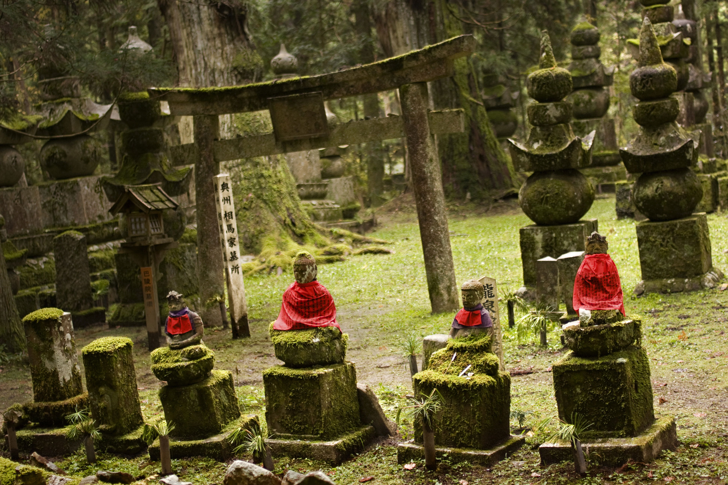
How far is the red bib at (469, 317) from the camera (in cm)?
561.3
